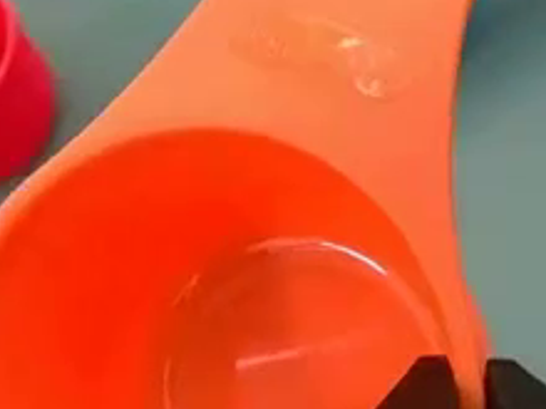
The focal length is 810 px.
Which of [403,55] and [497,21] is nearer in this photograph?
[403,55]

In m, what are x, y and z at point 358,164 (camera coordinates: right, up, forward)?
(0.012, 0.005, 0.107)

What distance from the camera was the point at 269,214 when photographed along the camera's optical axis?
0.438 ft

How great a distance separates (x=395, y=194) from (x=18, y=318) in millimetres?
59

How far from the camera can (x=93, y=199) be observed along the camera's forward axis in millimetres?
122

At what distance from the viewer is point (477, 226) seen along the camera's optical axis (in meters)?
0.271

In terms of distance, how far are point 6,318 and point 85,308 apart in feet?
0.043

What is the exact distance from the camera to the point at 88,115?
13.01 inches

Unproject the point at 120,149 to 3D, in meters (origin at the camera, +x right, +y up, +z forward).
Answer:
(-0.020, 0.007, 0.116)

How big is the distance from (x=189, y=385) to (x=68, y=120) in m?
0.211

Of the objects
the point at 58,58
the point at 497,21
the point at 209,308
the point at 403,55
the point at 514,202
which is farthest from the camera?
the point at 58,58

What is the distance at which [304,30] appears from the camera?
12.3 cm

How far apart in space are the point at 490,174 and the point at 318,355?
165 mm

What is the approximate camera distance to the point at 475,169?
0.924ft

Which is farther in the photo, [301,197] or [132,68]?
[132,68]

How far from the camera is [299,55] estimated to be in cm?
12.0

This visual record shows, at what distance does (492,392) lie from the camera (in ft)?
0.288

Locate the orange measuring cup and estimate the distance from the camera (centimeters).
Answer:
(217, 345), 14.1 centimeters
